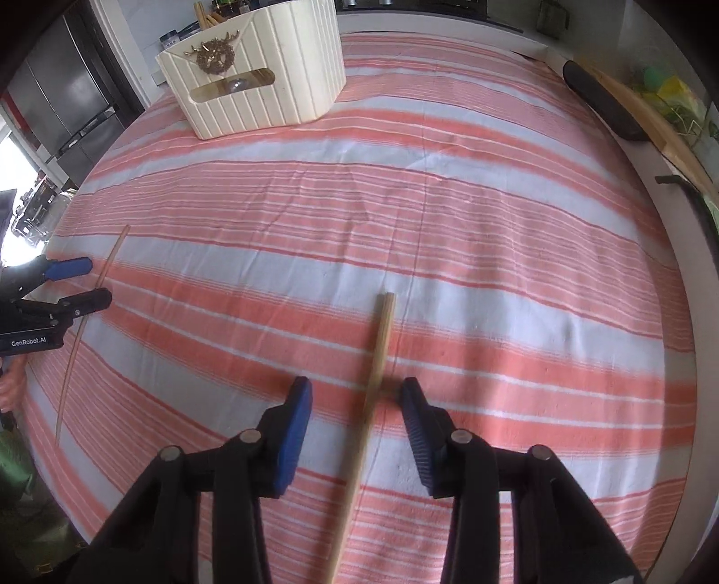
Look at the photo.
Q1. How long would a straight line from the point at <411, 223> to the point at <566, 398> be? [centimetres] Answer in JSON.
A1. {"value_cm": 13.4}

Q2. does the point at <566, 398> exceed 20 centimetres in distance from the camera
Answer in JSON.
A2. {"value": false}

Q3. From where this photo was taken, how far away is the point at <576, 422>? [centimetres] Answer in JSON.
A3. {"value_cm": 10.3}

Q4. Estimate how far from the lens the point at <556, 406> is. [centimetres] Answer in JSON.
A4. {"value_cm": 10.8}

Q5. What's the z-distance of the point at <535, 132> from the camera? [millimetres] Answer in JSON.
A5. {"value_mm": 184}

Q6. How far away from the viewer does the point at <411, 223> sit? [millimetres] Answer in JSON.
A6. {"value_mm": 155}

